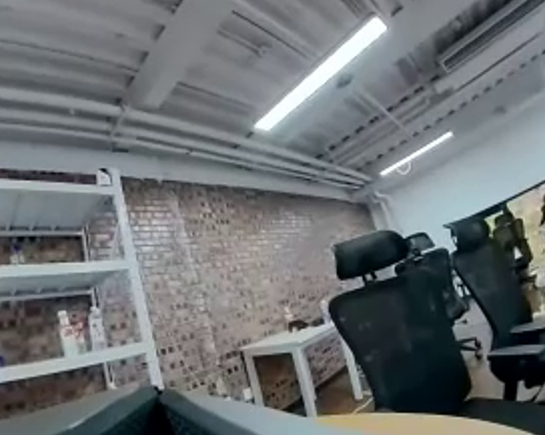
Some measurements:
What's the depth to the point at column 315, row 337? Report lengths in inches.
87.4in.
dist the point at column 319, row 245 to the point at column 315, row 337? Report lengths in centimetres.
177.3cm.
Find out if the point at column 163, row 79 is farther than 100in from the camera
No.
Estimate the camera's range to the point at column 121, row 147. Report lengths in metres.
2.248m.
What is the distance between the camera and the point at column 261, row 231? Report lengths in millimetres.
3160mm.
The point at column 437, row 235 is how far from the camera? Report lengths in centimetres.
444.1cm.
